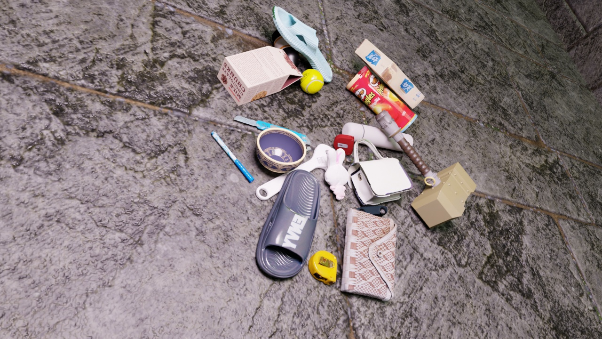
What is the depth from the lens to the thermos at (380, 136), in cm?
120.5
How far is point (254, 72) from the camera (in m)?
1.050
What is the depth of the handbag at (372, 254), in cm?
94.3
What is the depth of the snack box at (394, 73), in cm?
130.1
